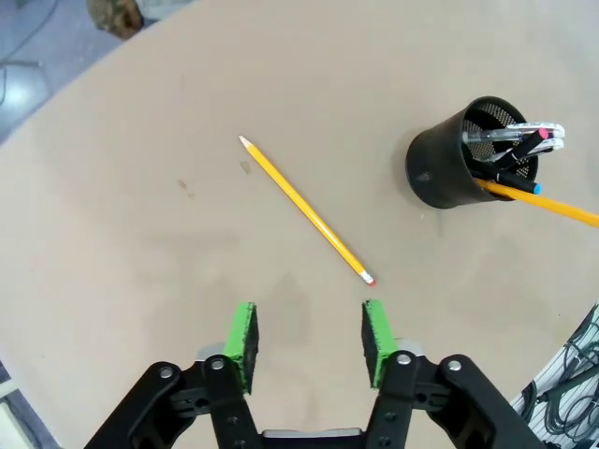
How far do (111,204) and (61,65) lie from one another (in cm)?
137.8

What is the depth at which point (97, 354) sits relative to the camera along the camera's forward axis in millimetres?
279

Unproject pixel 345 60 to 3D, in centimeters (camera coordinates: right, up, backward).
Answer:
(4.7, 16.7, -30.6)

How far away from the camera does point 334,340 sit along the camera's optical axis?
303 mm

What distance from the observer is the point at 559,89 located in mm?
339

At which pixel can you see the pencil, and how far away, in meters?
(305, 210), 0.296 meters

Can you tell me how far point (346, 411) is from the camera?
0.305m

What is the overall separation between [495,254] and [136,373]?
0.389m

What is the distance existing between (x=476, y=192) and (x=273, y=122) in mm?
184

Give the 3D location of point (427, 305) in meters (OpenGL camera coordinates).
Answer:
(0.127, -0.076, -0.313)

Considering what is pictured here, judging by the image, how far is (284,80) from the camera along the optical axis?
299 millimetres

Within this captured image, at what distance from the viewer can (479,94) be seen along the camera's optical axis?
0.322 metres

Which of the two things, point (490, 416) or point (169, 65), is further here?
point (169, 65)

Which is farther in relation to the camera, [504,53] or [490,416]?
[504,53]

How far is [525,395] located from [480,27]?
2.029 ft

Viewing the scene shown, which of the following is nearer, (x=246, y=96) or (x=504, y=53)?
(x=246, y=96)

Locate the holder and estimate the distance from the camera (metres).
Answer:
[458, 161], 0.220 metres

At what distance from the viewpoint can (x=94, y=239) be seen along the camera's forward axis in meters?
0.280

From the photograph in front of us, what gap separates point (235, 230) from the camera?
0.966 ft
